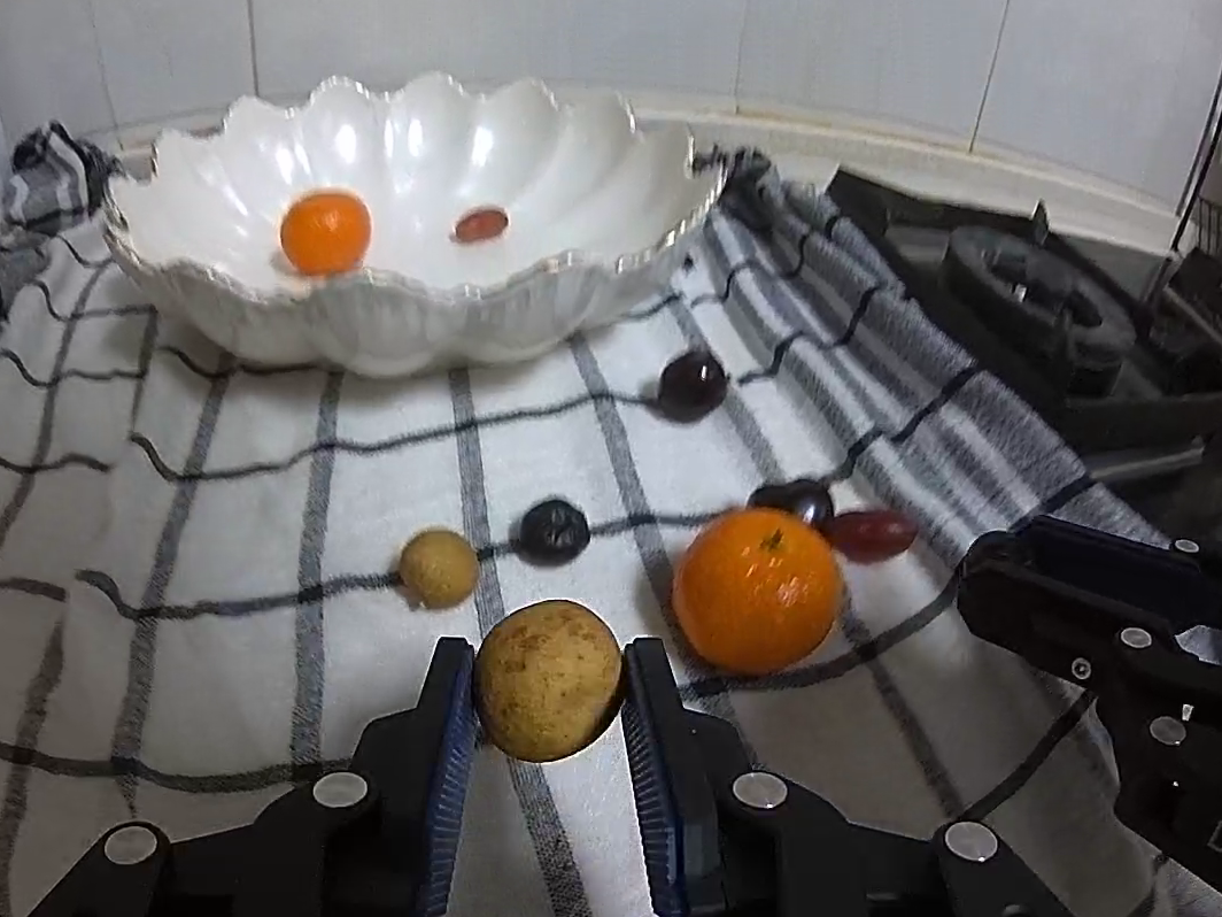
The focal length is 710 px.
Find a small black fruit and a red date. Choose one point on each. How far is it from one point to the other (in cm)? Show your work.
Small black fruit: at (551, 528), depth ~ 21.2 cm
Red date: at (482, 223), depth ~ 34.4 cm
Offset across the image ~ 14.9 cm
Depth offset = 34.4 - 21.2 = 13.2 cm
Distance = sqrt(offset across the image**2 + depth offset**2) = sqrt(14.9**2 + 13.2**2) = 19.9 cm
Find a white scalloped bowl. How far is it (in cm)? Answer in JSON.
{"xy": [281, 318], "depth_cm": 21.3}
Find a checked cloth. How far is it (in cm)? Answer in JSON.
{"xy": [98, 617], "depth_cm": 17.4}
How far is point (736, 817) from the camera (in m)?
0.072
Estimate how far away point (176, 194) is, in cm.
29.6
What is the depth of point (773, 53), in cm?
43.3
